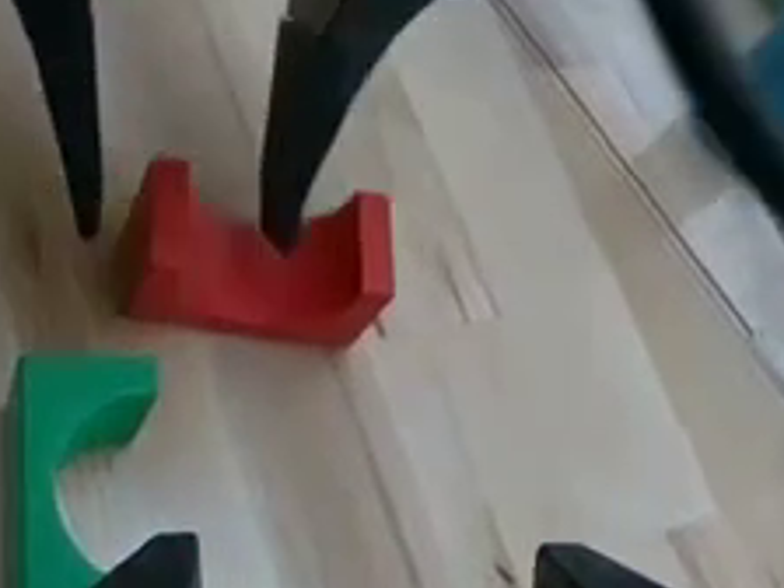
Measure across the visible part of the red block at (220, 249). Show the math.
Actual size ≈ 6.5 cm
Endpoints: (125, 235), (394, 277)
Size in the image = √((394 − 125)² + (277 − 235)²) = 272 px
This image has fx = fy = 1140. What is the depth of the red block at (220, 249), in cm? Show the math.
Depth = focal length × actual size ÷ size in the image = 1140 × 6.5 ÷ 272 = 27.2 cm
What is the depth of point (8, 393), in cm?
26.1
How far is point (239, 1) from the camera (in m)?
0.332
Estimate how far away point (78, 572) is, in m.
0.222
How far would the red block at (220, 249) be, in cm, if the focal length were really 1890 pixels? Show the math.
Depth = focal length × actual size ÷ size in the image = 1890 × 6.5 ÷ 272 = 45.2 cm
